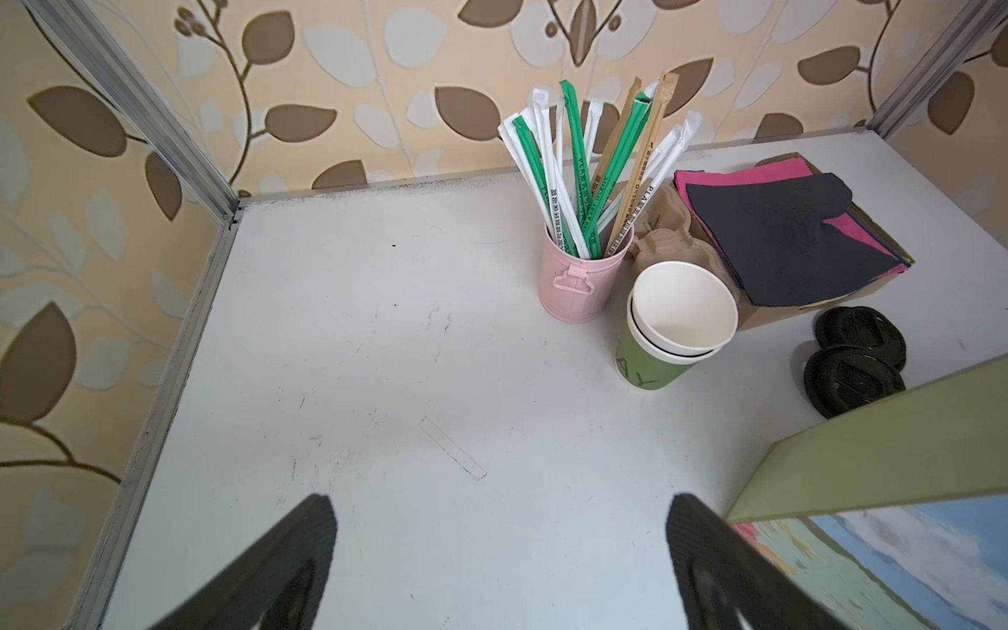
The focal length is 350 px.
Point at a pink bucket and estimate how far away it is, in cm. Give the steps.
Pixel: (575, 283)
Edges: (540, 270), (615, 277)
Span in the image = sqrt((615 - 540)**2 + (277 - 270)**2) = 75 px
Physical span ~ 8.3 cm
Distance = focal length * physical span / span in the image = 350 * 8.3 / 75 = 38.7 cm
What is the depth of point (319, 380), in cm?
41.8
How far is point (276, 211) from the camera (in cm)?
56.8
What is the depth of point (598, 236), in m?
0.404
